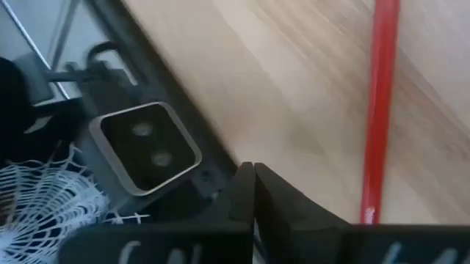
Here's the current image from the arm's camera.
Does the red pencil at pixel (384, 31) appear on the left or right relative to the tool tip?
Right

